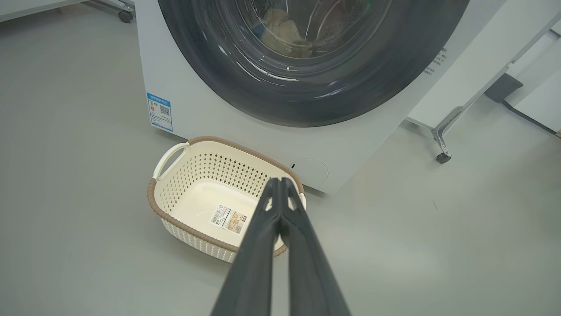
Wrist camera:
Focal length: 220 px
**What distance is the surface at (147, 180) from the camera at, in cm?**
Approx. 55.1 centimeters.

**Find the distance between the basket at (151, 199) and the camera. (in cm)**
Approx. 37.5 centimeters.

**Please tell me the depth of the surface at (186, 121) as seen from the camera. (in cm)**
Approx. 59.0 centimeters.

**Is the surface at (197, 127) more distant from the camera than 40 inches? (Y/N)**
N.

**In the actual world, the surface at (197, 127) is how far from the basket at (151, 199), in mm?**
Approx. 269 millimeters.

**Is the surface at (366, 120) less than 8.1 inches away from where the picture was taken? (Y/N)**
N.

